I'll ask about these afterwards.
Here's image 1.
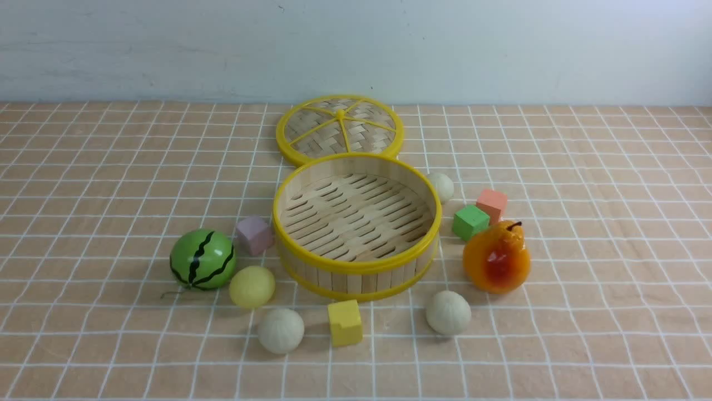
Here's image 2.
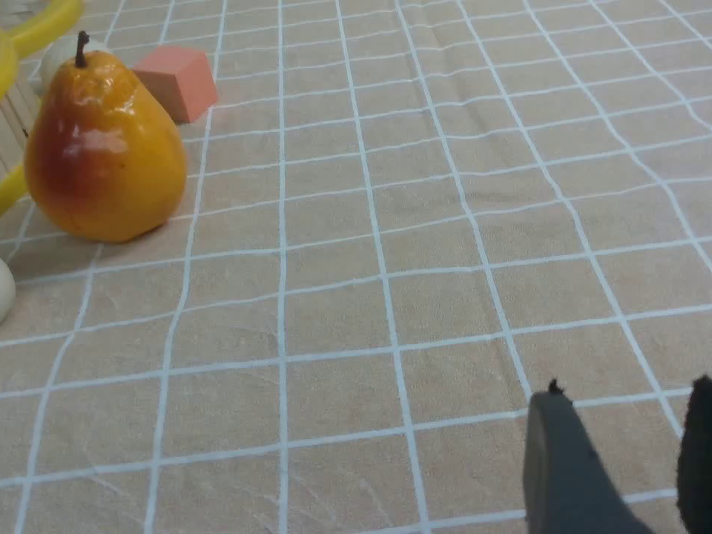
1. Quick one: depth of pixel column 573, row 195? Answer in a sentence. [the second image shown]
Measured from the camera, pixel column 573, row 195 is 13.9in away.
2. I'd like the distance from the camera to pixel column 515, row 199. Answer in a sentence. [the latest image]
In camera coordinates, pixel column 515, row 199 has a depth of 14.0in.
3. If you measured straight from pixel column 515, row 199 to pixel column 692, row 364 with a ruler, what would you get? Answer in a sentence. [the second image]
Going straight from pixel column 515, row 199 to pixel column 692, row 364 covers 5.0in.
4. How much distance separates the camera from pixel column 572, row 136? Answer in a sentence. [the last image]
In camera coordinates, pixel column 572, row 136 has a depth of 15.4in.
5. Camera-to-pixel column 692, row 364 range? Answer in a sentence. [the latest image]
Relative to the camera, pixel column 692, row 364 sits at a depth of 10.5in.
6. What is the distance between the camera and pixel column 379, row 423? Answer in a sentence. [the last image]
Relative to the camera, pixel column 379, row 423 sits at a depth of 10.4in.
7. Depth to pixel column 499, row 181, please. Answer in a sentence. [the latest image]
Relative to the camera, pixel column 499, row 181 sits at a depth of 14.5in.
